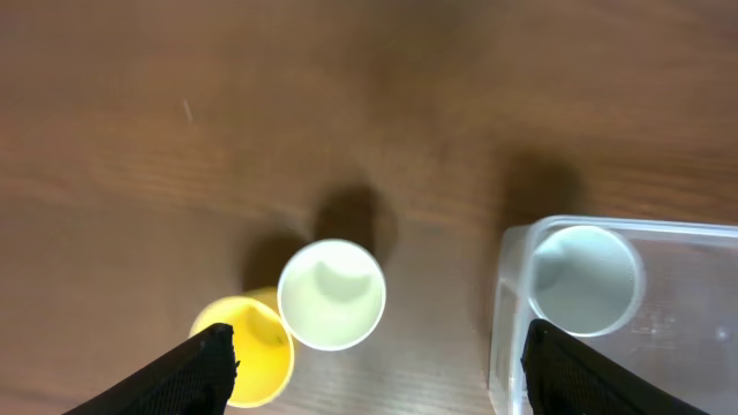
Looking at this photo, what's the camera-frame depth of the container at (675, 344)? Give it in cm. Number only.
33.9
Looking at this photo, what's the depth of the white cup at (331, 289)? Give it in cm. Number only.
34.5
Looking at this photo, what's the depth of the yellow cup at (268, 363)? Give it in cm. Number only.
31.2
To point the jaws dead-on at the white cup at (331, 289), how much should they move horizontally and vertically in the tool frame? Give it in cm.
3.7 to the left / 14.7 down
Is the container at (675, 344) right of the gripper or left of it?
right
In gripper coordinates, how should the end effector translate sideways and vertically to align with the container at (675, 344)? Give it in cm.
27.8 to the right / 18.9 down
